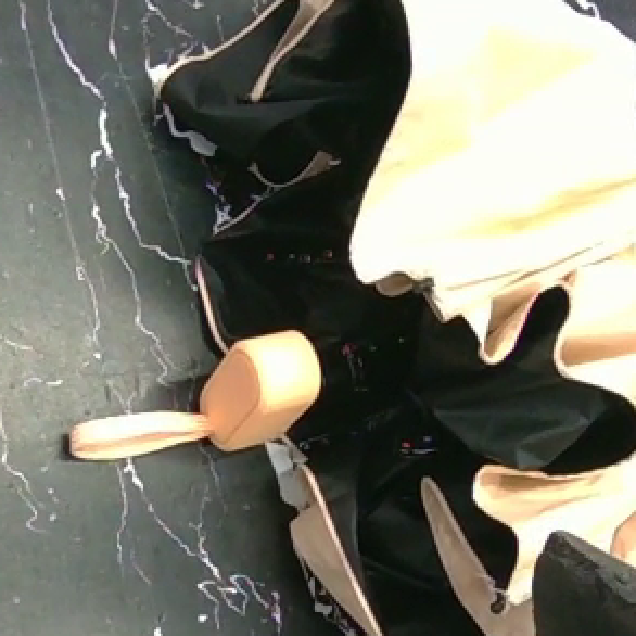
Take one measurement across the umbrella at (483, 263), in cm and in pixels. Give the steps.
True span ~ 20.0 cm
Edge pixels: (291, 535), (635, 50)
Span in pixels = sqrt((635 - 291)**2 + (535 - 50)**2) = 595 px
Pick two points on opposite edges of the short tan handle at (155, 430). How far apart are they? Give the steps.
True span ~ 5.0 cm
Edge pixels: (69, 445), (208, 422)
Span in pixels = sqrt((208 - 69)**2 + (445 - 422)**2) = 141 px
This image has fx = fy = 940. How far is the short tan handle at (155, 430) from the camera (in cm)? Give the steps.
Depth = focal length * true span / span in pixels = 940 * 5.0 / 141 = 33.3 cm
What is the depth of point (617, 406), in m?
0.281
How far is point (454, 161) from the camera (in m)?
0.289
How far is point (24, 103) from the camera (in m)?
0.331
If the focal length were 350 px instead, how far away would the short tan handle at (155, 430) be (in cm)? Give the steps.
Depth = focal length * true span / span in pixels = 350 * 5.0 / 141 = 12.4 cm
